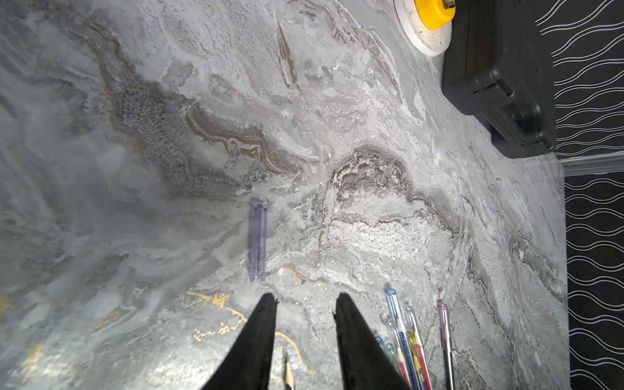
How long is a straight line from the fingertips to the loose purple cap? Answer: 0.071 m
